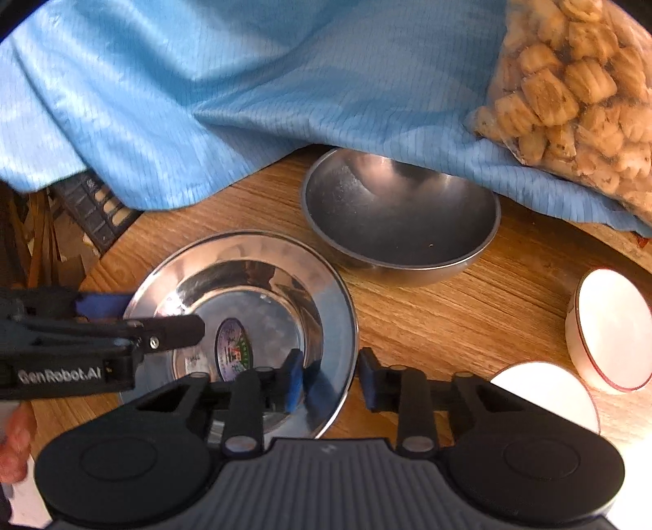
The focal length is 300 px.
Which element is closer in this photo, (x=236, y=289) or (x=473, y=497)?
(x=473, y=497)

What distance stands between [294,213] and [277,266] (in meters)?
0.086

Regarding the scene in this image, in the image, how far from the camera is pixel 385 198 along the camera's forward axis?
0.683 ft

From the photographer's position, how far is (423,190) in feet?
0.642

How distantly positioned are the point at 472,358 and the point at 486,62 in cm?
21.3

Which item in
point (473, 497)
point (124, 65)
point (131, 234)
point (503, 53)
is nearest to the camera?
point (473, 497)

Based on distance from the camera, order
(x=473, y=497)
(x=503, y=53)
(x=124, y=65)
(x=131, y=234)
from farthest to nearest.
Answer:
(x=131, y=234) > (x=124, y=65) > (x=503, y=53) > (x=473, y=497)

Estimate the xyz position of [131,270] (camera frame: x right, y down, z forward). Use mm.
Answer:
(-180, -11, 231)

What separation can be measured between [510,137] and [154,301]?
0.259 meters

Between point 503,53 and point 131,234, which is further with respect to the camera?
point 131,234

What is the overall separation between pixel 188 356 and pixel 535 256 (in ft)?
0.881

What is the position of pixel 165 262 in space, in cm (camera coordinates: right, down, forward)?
(-11.5, -1.3, 18.9)

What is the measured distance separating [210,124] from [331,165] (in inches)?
5.90

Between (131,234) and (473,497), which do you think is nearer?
(473,497)

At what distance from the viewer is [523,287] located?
0.188m

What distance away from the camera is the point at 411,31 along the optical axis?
17.1 centimetres

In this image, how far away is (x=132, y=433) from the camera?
50mm

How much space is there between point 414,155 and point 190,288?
175 mm

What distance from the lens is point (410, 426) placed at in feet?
0.205

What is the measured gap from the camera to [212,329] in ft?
0.612

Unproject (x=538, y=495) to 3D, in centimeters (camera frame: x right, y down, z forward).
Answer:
(3.6, 3.7, 3.3)

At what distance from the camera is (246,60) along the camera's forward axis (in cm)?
20.5

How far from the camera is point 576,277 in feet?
0.612
